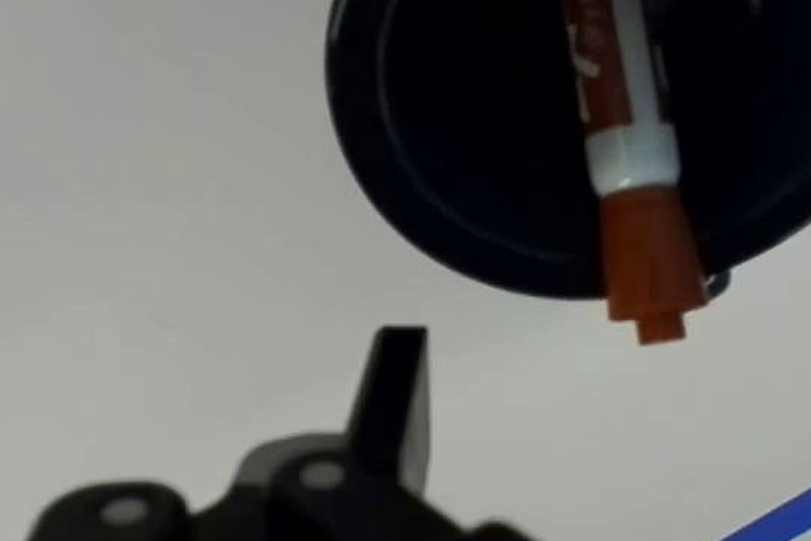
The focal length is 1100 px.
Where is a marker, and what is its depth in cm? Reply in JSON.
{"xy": [654, 266], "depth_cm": 20.2}
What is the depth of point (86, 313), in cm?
32.4
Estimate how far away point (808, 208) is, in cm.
21.7
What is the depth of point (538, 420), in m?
0.379
